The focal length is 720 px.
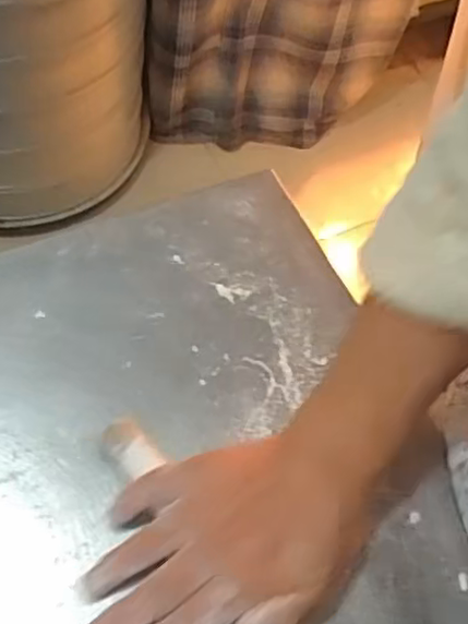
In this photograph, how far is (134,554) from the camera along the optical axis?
0.401 m

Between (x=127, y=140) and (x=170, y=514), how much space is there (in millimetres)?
1162

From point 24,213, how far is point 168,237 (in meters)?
0.987

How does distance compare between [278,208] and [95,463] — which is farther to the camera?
[278,208]

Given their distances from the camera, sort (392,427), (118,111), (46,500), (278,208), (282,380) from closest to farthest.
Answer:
(392,427), (46,500), (282,380), (278,208), (118,111)

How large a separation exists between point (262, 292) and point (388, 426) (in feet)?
0.530

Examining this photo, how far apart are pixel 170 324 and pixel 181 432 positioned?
0.079 metres

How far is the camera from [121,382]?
0.475m

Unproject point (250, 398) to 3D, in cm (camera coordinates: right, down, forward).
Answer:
(1.0, 5.8, 48.1)

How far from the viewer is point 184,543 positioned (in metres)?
0.397

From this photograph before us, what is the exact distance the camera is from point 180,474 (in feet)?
1.356

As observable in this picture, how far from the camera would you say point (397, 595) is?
43.6 cm

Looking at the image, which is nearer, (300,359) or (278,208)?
(300,359)

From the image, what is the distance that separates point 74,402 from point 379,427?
0.644ft

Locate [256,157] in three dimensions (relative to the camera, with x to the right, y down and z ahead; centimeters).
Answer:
(5.0, -36.9, 172.5)

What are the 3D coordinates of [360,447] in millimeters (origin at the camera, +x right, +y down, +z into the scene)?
(67, 74, 397)

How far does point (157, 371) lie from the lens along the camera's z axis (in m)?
0.482

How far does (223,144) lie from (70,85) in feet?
1.769

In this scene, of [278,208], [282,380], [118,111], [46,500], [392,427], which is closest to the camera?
[392,427]

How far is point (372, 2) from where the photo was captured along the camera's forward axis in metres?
1.510

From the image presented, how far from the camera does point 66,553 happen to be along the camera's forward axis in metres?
0.413

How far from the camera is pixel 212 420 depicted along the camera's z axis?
18.53 inches

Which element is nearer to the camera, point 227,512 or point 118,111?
point 227,512
